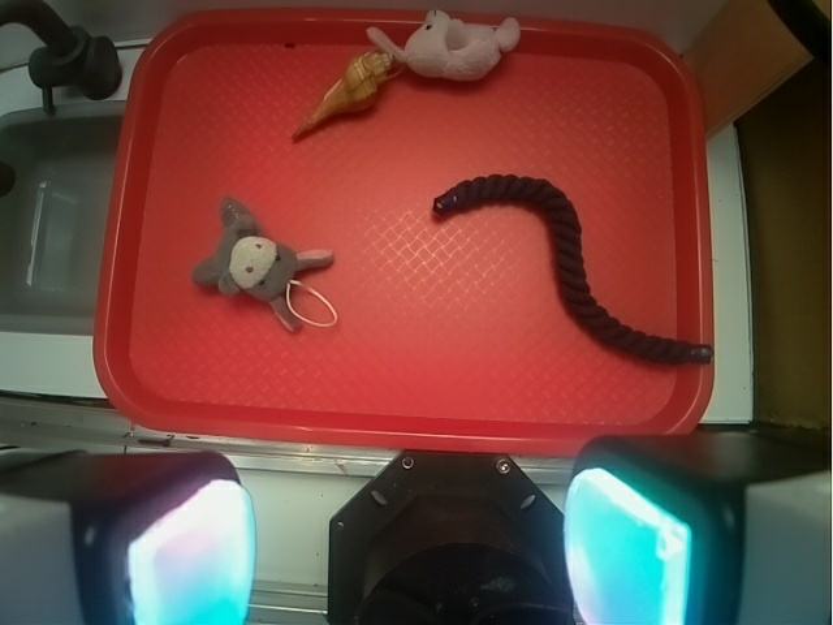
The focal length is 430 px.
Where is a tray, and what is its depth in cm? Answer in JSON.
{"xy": [405, 409], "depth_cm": 28.4}
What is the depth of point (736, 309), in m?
0.286
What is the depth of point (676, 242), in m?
0.289
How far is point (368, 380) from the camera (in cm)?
28.6
